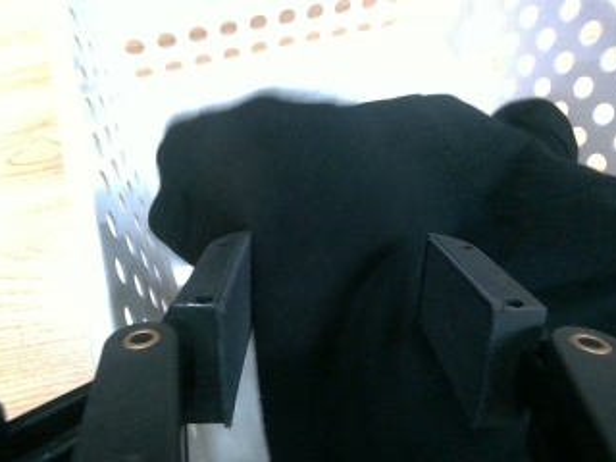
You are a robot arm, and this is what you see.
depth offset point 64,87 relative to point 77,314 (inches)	-2
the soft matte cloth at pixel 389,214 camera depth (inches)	6
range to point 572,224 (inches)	5
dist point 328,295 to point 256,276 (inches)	1
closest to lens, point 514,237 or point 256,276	point 256,276
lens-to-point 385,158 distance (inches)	6
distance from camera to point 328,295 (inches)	5
